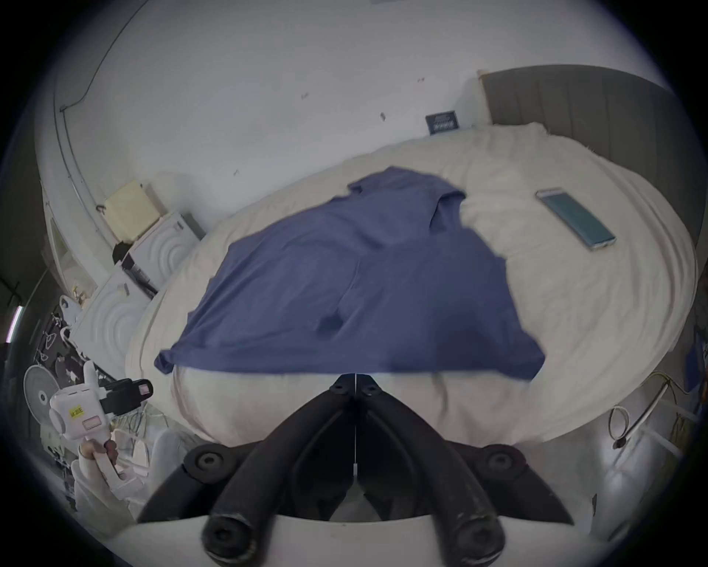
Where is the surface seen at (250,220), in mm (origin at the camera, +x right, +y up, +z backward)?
(-446, 276, -813)

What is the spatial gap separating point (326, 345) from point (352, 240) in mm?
197

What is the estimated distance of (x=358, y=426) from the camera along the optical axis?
0.085 meters

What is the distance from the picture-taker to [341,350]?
21.7cm

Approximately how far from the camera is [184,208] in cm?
129.6

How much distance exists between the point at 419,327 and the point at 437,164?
0.472 meters

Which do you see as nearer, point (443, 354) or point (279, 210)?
point (443, 354)

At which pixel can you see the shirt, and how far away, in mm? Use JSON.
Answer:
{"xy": [356, 292], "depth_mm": 268}

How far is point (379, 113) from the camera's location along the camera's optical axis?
34.43 inches

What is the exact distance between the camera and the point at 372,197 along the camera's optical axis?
0.433 m

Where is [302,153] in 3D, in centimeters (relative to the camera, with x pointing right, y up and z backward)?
(-30.0, 76.3, -105.0)

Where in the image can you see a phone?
[574,219]

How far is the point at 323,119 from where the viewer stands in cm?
91.3

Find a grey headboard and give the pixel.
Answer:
[593, 114]

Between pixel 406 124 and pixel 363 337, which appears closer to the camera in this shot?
pixel 363 337

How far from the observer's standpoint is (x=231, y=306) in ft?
1.219

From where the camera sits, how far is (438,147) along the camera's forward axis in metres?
0.599

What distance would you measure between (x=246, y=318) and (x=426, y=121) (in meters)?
1.230

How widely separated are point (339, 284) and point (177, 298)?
70.1 centimetres
